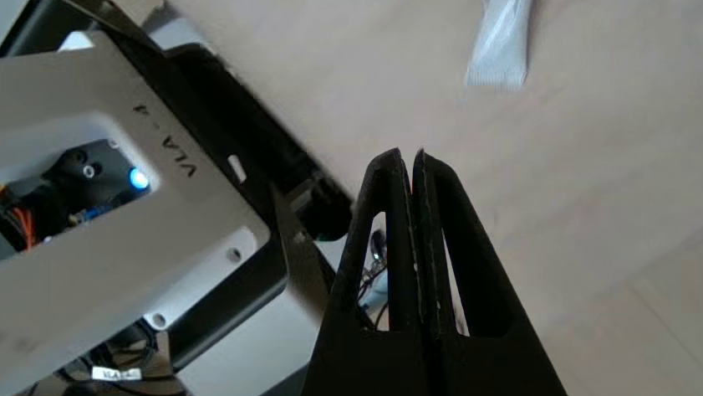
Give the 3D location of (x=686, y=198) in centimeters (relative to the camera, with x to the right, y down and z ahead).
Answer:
(10.5, 0.0, 16.5)

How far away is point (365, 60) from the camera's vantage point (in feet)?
0.622

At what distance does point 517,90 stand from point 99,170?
1.188 feet

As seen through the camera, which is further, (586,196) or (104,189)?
(104,189)

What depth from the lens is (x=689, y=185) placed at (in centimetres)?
16.4

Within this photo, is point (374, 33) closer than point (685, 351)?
Yes

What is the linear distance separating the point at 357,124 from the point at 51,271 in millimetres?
164

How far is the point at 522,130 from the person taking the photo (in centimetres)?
17.7

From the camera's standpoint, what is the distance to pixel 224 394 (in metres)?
0.426

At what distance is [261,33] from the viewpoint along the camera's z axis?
0.201 meters

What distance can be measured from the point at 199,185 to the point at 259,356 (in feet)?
0.438

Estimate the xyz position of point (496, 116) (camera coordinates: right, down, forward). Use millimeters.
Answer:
(49, -27, 179)

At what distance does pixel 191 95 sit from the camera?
42.0cm

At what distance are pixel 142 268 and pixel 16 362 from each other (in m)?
0.083

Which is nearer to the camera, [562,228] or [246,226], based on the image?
[562,228]

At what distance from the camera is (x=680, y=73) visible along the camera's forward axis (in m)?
0.155

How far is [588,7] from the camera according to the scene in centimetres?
15.9

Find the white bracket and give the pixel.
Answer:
(77, 161)
